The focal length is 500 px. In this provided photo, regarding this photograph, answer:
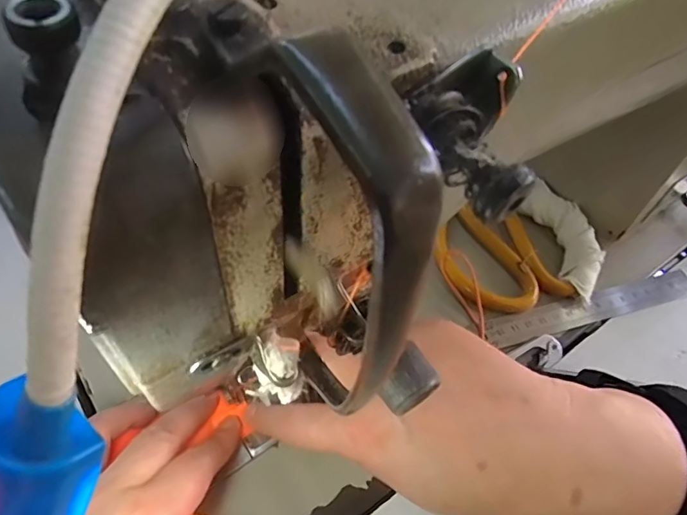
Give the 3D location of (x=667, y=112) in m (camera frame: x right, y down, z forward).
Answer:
(0.196, -0.088, 0.314)

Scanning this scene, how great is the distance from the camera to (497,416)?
0.20 m

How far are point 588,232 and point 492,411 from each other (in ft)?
0.63

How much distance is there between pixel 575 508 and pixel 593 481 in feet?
0.04

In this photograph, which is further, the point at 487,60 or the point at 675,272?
the point at 675,272

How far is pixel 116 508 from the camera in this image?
180mm

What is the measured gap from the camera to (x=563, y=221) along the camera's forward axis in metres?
0.35

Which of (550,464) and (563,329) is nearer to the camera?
(550,464)

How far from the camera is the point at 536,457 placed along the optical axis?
0.19 metres

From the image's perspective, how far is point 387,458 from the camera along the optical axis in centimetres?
20.1

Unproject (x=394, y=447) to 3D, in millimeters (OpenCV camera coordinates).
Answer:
(20, 75, 198)

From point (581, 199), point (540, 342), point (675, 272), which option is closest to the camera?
point (540, 342)

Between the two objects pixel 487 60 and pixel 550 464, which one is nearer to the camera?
pixel 487 60

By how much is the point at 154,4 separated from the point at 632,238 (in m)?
0.38

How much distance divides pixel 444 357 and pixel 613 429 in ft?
0.22

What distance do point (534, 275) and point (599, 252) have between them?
0.05m

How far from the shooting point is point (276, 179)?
0.314 ft

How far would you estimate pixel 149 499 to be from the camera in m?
0.19

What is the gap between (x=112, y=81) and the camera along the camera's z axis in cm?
6.5

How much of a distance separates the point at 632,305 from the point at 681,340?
33mm

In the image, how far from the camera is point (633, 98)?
33.4 centimetres

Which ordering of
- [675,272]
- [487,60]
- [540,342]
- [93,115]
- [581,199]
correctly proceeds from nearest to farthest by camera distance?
[93,115] → [487,60] → [540,342] → [675,272] → [581,199]

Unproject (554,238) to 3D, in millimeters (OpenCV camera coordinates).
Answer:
(146, -13, 356)
